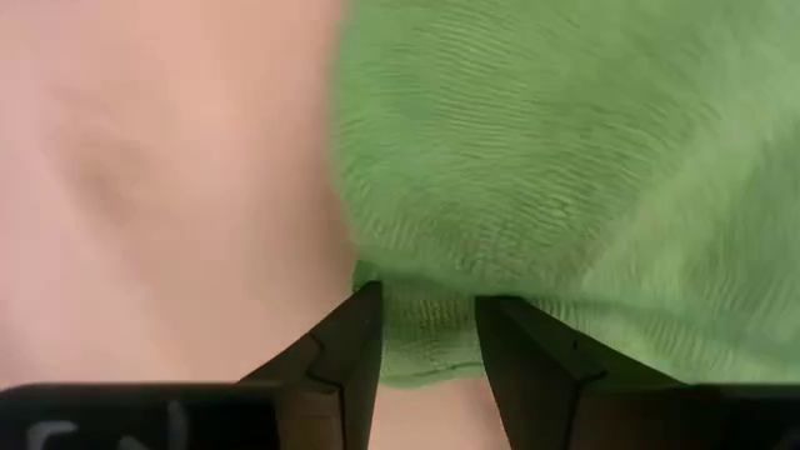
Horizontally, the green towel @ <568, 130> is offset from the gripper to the right.
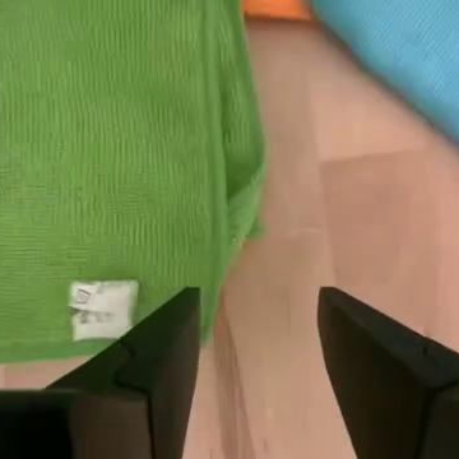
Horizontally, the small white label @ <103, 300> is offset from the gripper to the left.
